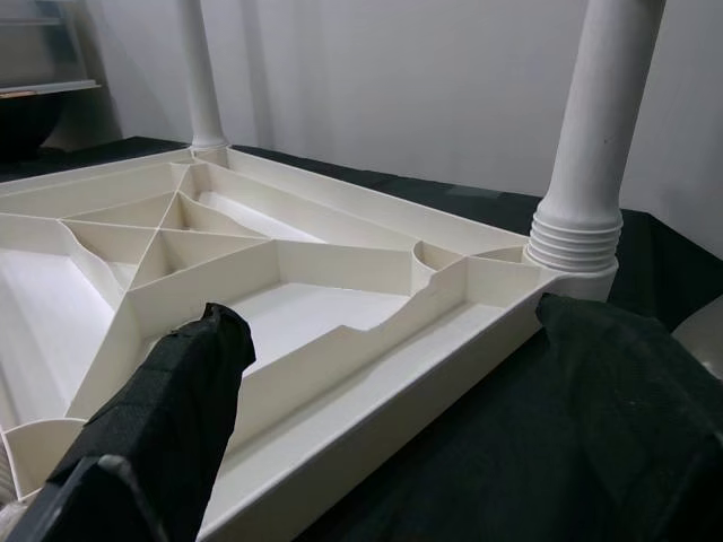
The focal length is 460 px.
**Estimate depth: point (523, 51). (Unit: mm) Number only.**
497

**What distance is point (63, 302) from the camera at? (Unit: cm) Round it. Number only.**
31

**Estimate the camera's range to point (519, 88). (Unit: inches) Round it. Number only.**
20

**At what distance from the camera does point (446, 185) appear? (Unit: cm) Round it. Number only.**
61

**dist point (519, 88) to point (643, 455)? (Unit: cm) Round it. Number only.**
52

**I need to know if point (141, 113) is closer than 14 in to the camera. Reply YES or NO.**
NO

